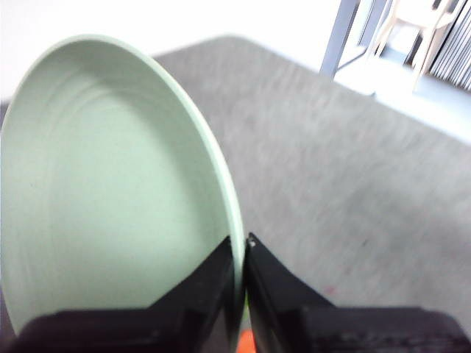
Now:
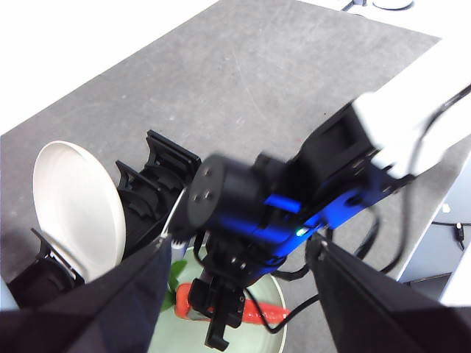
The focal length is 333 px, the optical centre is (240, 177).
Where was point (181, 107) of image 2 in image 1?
hidden
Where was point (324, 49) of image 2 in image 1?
[345, 135]
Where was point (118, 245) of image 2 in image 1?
out of view
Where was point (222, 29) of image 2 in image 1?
[208, 78]
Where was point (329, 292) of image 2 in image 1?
on the gripper
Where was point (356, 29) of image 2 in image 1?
[381, 117]
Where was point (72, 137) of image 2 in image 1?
out of view
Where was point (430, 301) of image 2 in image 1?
on the gripper
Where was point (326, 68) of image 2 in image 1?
[353, 163]
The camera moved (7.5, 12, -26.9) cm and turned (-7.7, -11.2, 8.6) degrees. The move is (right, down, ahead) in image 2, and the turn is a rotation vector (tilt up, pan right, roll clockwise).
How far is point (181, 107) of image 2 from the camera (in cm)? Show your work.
Same point in image 1: hidden, so can't triangulate
Estimated depth ≈ 70.7 cm
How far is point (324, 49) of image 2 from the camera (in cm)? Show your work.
Same point in image 1: (345, 135)
Lens distortion: small
With the camera's turn undone = (345, 135) rotated by (7.7, 11.2, -8.6) degrees = (415, 60)
Parallax in x = 415 - 324 = 91 px
Pixels from centre = 415 - 240 = 175 px
Depth = (focal length * move right - pixels from centre * move ahead) / parallax = (333 * 7.5 - 175 * (-26.9)) / 91 = (2497.5 - (-4707.5)) / 91 = 7205 / 91 = 79.2 cm
